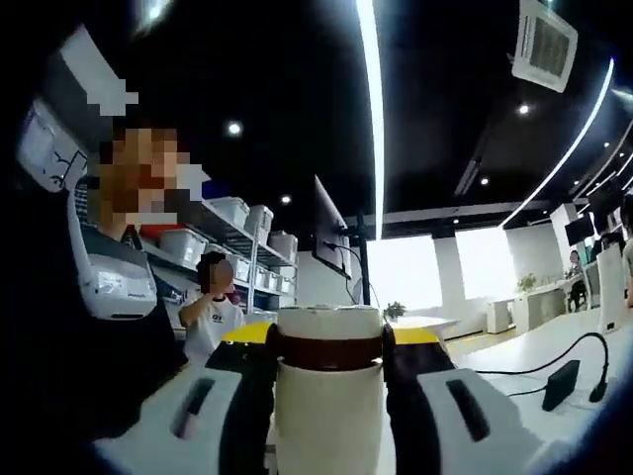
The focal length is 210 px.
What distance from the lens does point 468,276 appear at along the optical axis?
386.9cm

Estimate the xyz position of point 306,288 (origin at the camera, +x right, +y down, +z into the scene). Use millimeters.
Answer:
(-499, 1306, 4550)

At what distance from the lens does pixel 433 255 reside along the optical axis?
14.105 ft

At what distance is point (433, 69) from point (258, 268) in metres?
2.96

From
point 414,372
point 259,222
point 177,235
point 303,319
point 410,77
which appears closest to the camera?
point 414,372

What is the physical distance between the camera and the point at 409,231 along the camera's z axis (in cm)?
460.7

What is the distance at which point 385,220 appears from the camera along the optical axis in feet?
13.62

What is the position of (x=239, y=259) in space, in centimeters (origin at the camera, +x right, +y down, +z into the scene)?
(-88.6, 29.5, 194.6)

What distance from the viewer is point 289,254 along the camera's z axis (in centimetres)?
334.0

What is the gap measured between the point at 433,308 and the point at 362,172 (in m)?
3.12

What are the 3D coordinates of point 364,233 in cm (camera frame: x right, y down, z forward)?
(17.6, 1.3, 101.1)

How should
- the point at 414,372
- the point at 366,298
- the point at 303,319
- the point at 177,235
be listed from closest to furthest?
the point at 414,372, the point at 303,319, the point at 366,298, the point at 177,235

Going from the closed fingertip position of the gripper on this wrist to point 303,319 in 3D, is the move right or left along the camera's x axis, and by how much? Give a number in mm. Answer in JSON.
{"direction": "left", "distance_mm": 23}

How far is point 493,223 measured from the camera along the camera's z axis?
4.17 metres

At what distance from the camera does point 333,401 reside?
0.07 metres

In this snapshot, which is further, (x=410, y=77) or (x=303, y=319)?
(x=410, y=77)

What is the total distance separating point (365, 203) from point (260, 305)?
2.56m

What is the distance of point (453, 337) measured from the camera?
11.065 feet

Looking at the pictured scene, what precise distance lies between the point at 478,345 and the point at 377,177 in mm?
3292

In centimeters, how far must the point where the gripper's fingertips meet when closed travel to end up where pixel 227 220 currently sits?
200.7

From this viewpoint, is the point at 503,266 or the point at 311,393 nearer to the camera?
the point at 311,393

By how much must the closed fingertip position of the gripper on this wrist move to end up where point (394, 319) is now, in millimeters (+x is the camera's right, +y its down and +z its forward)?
(965, 1264, 2669)

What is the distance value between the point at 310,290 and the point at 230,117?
3738mm

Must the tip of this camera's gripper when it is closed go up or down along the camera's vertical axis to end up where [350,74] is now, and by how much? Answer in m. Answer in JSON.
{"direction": "up", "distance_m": 1.607}

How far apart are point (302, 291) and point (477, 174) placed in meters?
4.31

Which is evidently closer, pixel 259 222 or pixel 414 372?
pixel 414 372

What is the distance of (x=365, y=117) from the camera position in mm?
2148
